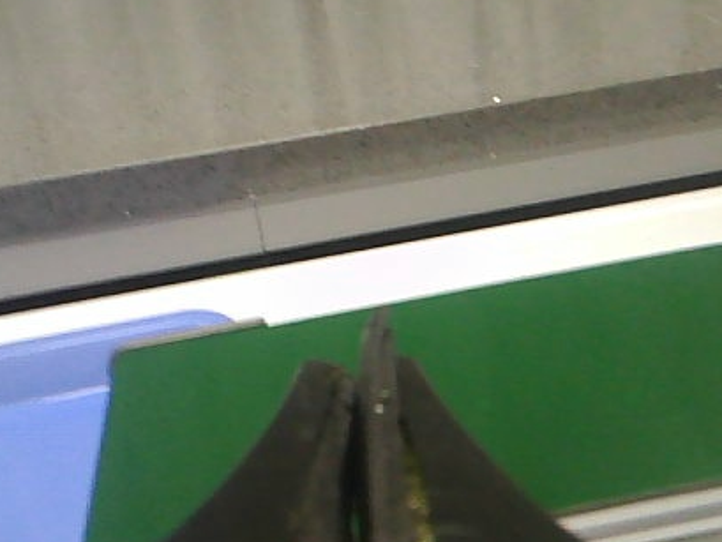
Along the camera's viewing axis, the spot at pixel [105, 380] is 0.507 m out.
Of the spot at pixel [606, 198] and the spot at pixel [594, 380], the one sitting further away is the spot at pixel [606, 198].
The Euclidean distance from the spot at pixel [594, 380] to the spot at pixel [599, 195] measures 0.286 m.
